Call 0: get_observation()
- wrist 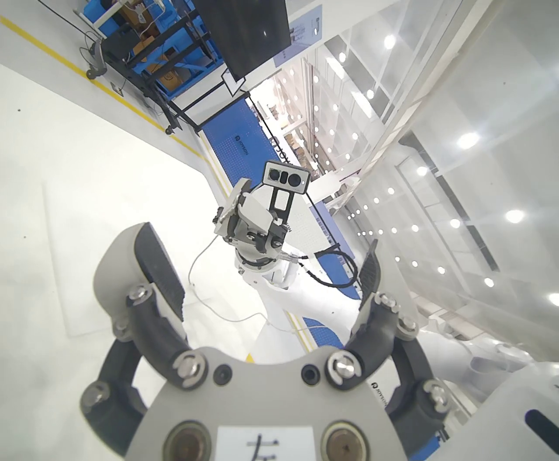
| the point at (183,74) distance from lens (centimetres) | 270 |
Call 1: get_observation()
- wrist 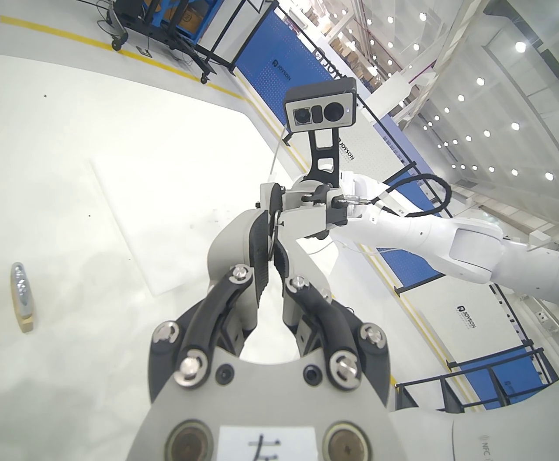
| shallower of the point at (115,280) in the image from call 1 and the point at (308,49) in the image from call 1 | point at (115,280) in the image from call 1 |
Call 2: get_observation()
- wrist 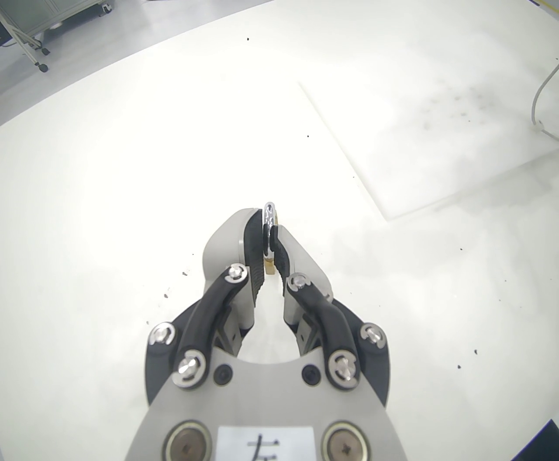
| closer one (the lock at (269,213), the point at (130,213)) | lock at (269,213) |
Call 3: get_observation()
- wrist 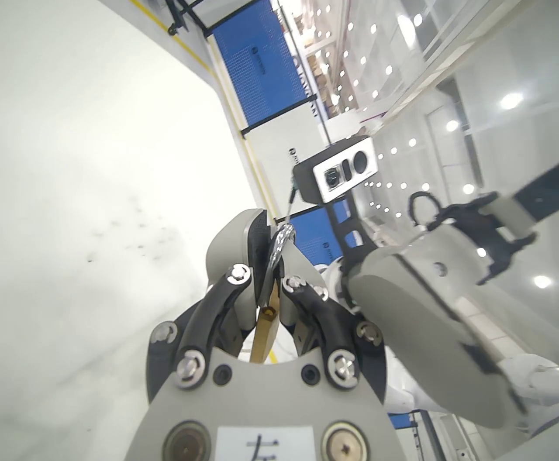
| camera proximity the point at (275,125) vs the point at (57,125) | point at (57,125) |
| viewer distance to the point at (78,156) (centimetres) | 18 |
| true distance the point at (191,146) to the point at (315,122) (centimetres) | 294 |
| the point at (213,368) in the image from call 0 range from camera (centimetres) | 6 |
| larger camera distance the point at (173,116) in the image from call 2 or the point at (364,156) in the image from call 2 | point at (173,116) in the image from call 2 |
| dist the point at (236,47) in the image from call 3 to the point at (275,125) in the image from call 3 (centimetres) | 120 |
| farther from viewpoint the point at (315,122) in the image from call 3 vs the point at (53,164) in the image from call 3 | point at (315,122) in the image from call 3 |
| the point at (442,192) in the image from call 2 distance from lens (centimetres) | 19 |
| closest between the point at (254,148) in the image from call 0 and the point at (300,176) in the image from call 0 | point at (300,176) in the image from call 0 |
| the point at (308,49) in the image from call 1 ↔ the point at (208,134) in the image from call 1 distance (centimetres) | 323 |
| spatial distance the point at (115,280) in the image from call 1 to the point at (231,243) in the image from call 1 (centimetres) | 19 |
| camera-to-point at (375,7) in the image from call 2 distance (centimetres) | 29 |
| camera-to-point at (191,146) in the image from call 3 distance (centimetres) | 37 |
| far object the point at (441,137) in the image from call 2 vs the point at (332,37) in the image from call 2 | point at (332,37) in the image from call 2 |
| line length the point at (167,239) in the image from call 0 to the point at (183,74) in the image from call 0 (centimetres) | 325 |
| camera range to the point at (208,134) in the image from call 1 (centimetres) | 48 |
